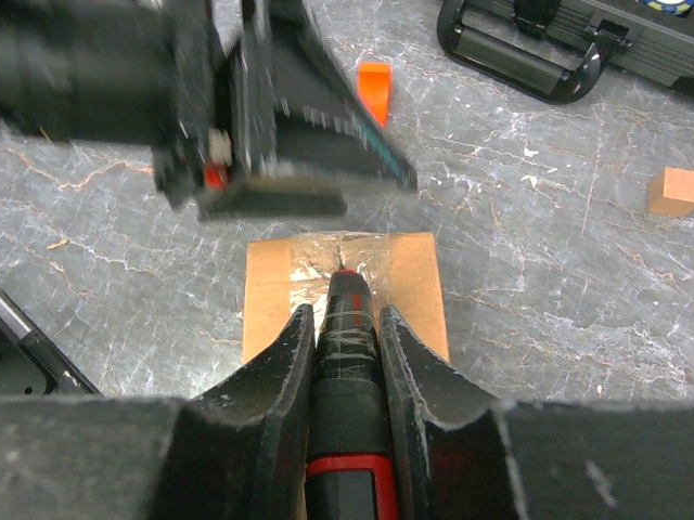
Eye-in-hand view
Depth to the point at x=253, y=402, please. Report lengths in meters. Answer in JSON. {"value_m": 0.075}
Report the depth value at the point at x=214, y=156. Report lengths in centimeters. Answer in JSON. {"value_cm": 16.5}
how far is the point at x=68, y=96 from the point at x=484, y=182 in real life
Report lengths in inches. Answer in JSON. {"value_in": 11.4}
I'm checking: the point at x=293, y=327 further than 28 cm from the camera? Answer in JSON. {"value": false}
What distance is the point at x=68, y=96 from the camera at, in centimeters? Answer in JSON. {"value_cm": 16.1}
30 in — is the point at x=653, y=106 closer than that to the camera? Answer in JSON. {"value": true}
